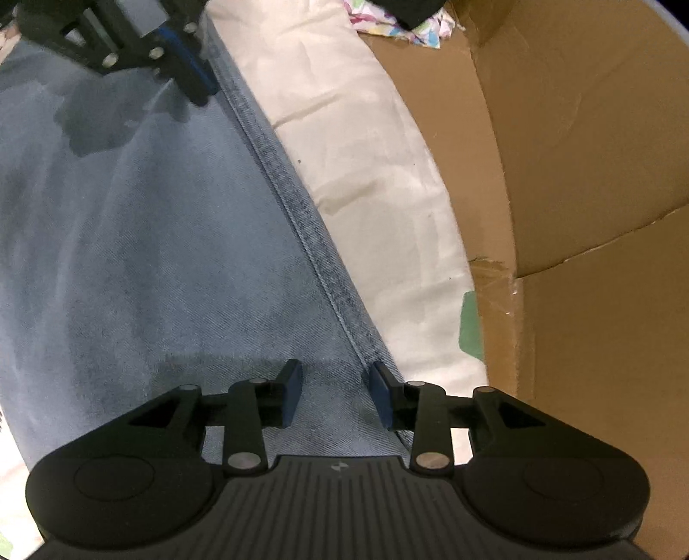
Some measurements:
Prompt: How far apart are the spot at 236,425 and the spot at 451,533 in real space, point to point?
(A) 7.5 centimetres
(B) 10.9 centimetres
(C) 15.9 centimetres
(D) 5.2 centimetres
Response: D

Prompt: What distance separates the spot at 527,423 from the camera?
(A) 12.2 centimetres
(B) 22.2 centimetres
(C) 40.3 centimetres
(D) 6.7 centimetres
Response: D

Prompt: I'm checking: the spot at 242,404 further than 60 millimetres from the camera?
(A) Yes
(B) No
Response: A

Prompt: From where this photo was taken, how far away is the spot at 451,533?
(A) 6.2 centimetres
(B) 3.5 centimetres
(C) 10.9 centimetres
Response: B

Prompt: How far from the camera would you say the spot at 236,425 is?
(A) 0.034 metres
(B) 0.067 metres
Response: B

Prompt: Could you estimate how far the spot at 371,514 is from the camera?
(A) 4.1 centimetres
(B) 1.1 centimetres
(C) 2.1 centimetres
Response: A

